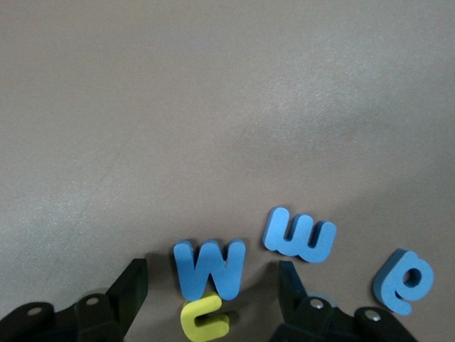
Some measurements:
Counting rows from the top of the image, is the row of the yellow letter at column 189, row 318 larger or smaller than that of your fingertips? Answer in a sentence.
The row number is larger for the yellow letter at column 189, row 318.
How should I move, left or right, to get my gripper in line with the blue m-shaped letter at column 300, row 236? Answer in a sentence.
Relative to my fingers, the blue m-shaped letter at column 300, row 236 is on my right.
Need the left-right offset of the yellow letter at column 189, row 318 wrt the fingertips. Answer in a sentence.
Seen from the wrist camera, the yellow letter at column 189, row 318 is offset from the fingertips by 0.5 in to the left.
